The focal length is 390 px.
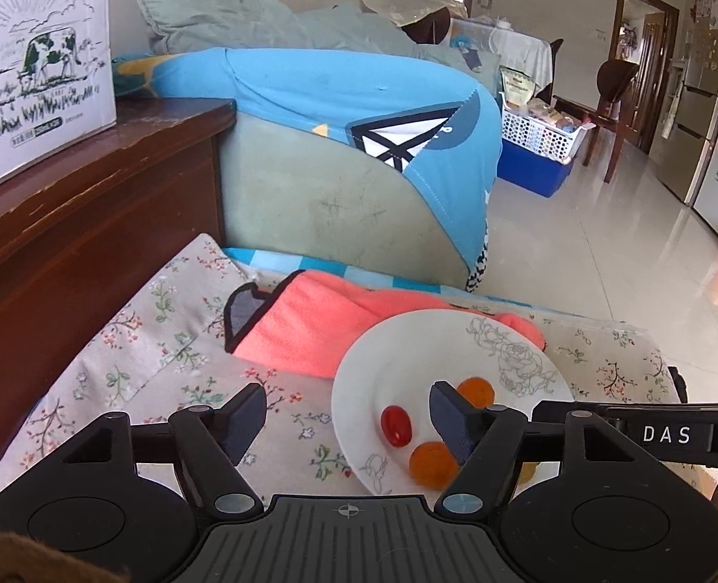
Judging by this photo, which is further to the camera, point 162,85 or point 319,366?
point 162,85

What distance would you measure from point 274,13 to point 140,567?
1096 millimetres

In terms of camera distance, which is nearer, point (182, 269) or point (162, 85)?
point (182, 269)

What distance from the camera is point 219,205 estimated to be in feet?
1.483

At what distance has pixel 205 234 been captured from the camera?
40.9 centimetres

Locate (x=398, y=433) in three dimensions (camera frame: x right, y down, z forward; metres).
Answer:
(0.027, 0.096, 0.252)

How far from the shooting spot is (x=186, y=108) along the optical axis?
0.346 meters

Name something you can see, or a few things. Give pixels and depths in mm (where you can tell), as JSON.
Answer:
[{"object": "dark wooden cabinet", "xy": [37, 228], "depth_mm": 189}, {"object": "blue cover", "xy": [350, 109], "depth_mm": 358}, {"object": "plate", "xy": [391, 359], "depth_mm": 313}, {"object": "tomato", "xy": [397, 424], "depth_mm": 255}, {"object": "milk carton box", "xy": [11, 72]}]

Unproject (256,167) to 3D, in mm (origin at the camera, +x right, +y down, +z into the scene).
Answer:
(-119, -145, 428)

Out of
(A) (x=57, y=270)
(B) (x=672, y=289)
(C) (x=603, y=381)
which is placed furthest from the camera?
(B) (x=672, y=289)

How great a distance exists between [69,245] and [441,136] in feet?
1.117

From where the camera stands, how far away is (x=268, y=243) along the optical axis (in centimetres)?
48.1

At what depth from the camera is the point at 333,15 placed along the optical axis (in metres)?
1.040

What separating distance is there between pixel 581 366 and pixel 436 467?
219 mm

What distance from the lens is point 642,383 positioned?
330 mm

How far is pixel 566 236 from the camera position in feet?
4.367

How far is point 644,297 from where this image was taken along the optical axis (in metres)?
1.077

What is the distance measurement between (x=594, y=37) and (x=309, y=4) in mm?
3887
